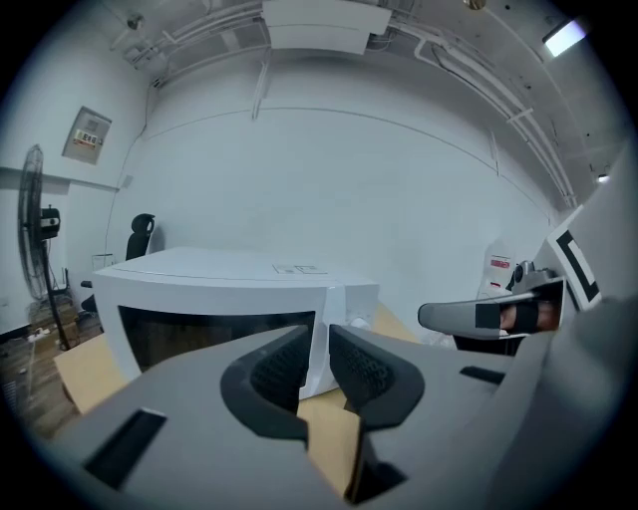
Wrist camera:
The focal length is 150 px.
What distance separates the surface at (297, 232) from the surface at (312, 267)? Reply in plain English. The surface at (297, 232) and the surface at (312, 267) are 79.8 centimeters apart.
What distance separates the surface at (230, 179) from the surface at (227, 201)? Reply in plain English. The surface at (230, 179) and the surface at (227, 201) are 18.5 centimeters apart.
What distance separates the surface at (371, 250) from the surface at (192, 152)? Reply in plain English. The surface at (371, 250) and the surface at (192, 152) are 183.8 centimeters apart.
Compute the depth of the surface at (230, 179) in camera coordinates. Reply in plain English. The surface at (230, 179) sits 105.9 centimeters from the camera.
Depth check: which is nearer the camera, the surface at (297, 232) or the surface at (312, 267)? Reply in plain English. Of the surface at (297, 232) and the surface at (312, 267), the shallower in depth is the surface at (312, 267).
